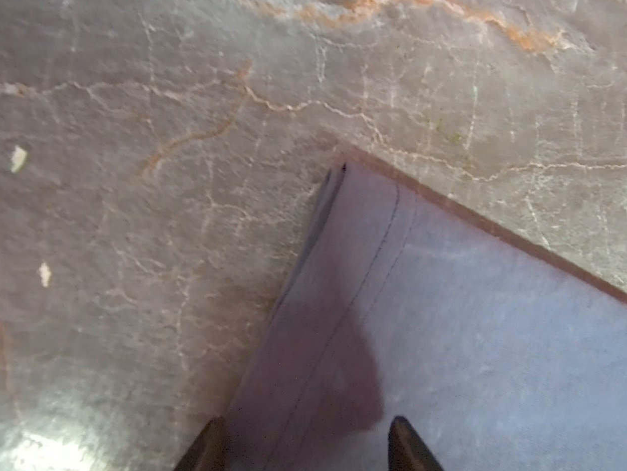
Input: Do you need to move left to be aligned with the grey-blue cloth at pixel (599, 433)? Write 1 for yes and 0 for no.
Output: 0
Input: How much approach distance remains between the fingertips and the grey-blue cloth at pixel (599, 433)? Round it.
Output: Approx. 2 centimetres.
